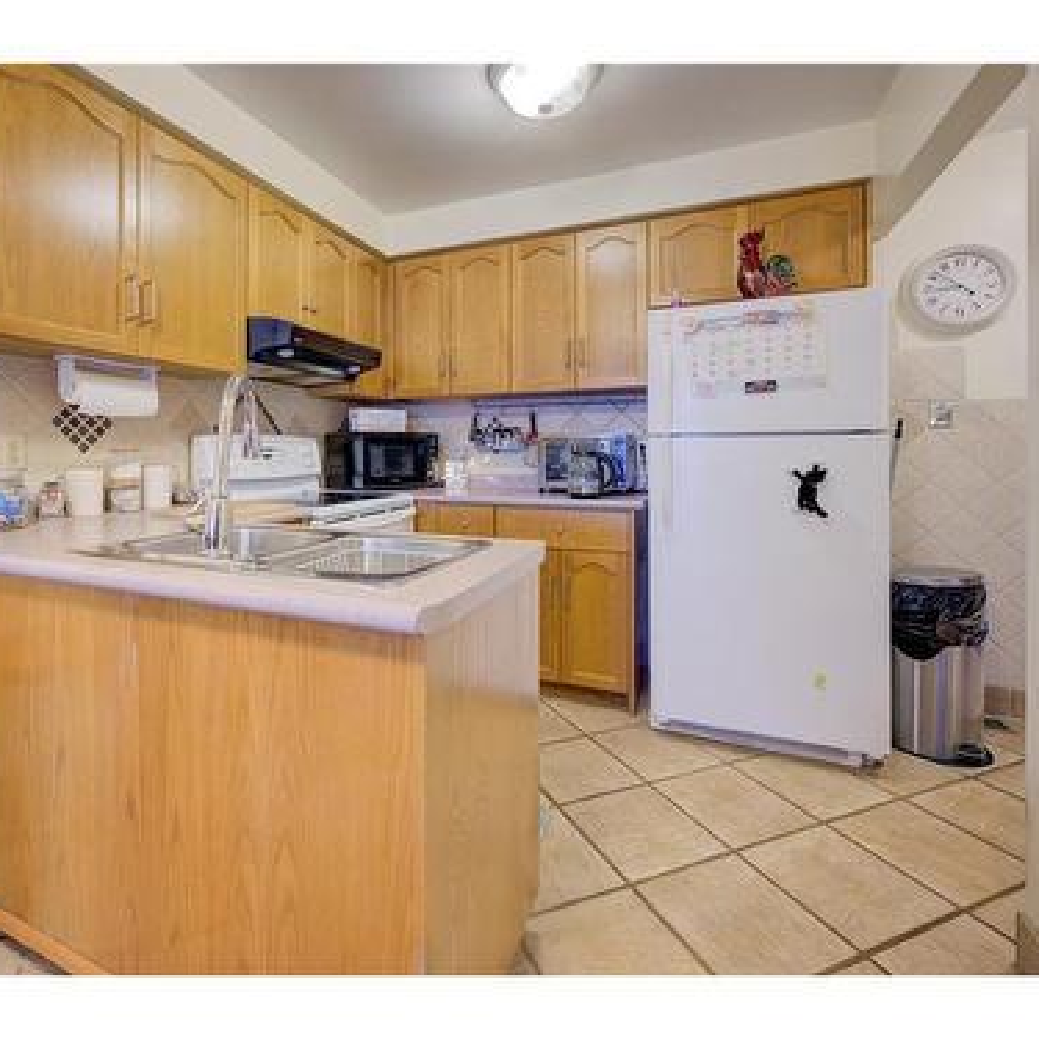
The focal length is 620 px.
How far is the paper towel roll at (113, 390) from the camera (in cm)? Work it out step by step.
Opposite edges: (56, 381), (159, 394)
Real size: about 32.0 cm
Size in pixels = sqrt((159 - 56)^2 + (394 - 381)^2) = 104 px
Depth = focal length * real size / size in pixels = 620 * 32.0 / 104 = 190.8 cm
